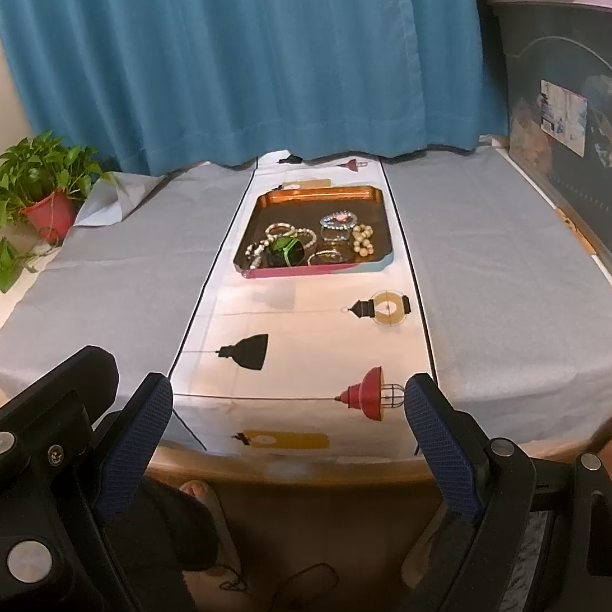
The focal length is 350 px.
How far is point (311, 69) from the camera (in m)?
0.66
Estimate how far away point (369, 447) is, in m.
0.41
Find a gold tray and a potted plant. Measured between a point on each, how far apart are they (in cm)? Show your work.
Gold tray: at (302, 206), depth ~ 68.0 cm
Potted plant: at (40, 181), depth ~ 68.2 cm
Gap across the image ~ 65.9 cm
Depth gap = 68.2 - 68.0 = 0.2 cm
Total distance = sqrt(gap across the image**2 + depth gap**2) = sqrt(65.9**2 + 0.2**2) = 65.9 cm
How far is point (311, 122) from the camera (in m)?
0.74
